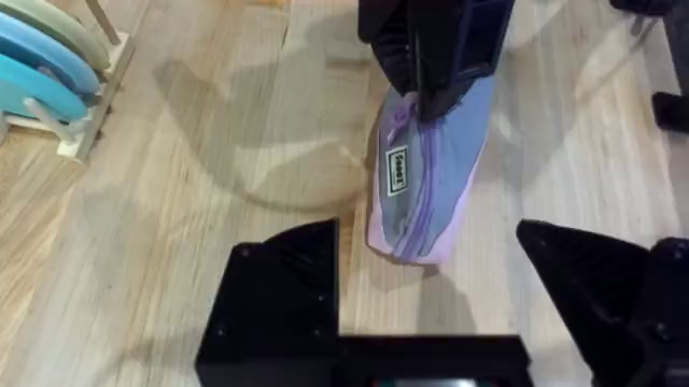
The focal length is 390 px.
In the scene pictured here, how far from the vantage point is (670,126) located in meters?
0.420

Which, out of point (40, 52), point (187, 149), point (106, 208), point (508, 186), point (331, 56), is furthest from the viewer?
point (331, 56)

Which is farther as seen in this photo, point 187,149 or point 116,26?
point 116,26

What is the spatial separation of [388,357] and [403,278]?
0.236 metres

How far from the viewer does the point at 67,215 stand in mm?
308

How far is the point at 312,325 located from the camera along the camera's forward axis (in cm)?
10.6

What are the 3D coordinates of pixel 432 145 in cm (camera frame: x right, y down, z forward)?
(6.2, -3.5, 26.6)

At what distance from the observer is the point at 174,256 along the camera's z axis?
12.11 inches

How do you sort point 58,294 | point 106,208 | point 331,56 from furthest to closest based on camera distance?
point 331,56 → point 106,208 → point 58,294

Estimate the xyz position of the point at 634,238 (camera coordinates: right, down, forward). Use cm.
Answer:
(27.6, 3.8, 36.9)

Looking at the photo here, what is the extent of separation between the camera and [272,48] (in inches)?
15.40

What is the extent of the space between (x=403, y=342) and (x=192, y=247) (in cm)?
25.1

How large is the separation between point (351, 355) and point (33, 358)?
286 mm

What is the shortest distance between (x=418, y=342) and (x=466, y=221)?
27.0 cm

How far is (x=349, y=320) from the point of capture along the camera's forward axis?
307 millimetres

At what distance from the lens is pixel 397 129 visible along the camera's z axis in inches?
11.38

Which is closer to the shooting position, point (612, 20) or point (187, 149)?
point (187, 149)

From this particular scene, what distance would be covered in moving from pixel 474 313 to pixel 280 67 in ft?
0.942

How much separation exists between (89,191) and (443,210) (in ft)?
0.911

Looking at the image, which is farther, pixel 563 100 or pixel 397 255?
pixel 563 100

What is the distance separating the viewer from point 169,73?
14.38 inches

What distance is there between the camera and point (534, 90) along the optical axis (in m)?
0.419

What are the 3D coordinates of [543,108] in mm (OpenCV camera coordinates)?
(212, -94, 412)
